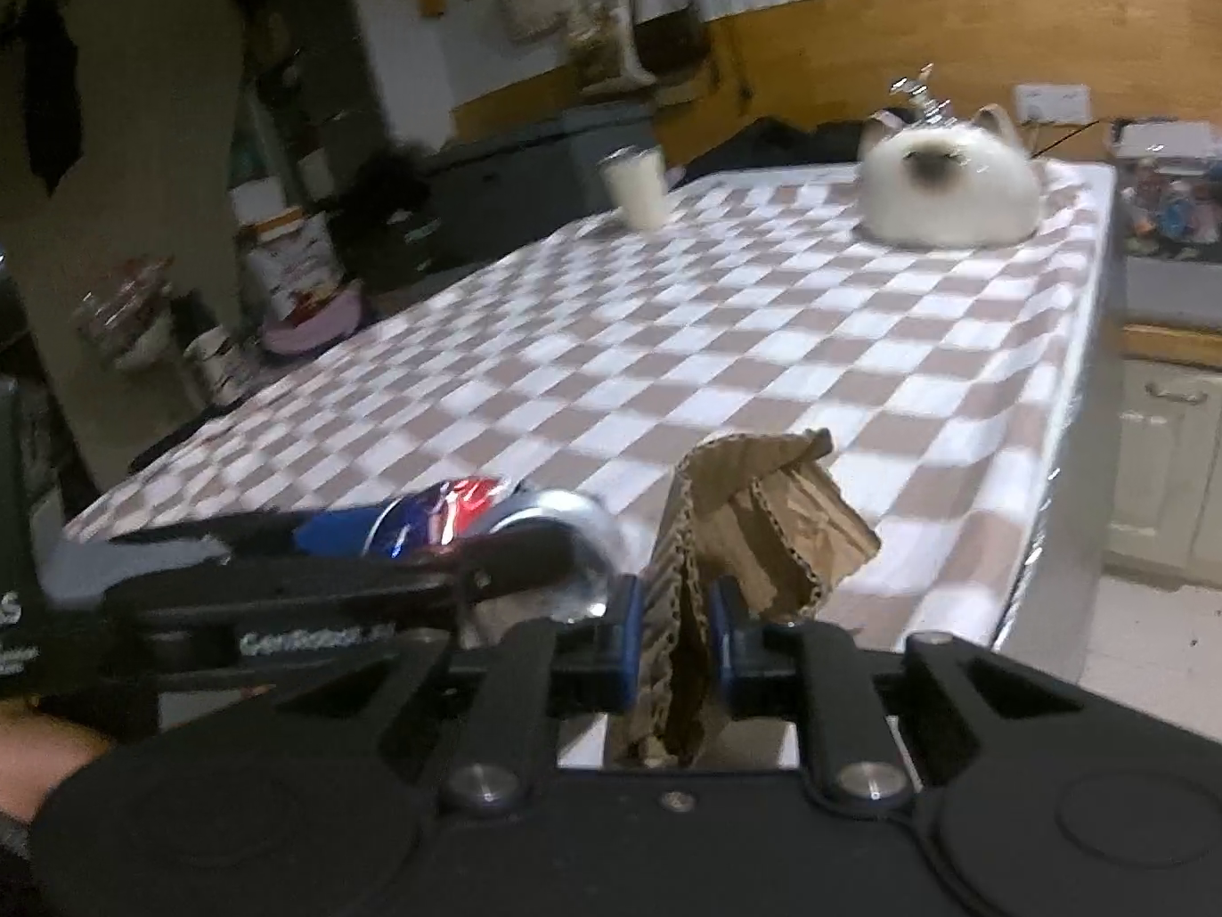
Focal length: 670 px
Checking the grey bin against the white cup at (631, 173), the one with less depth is the white cup.
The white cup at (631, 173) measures 7 cm across.
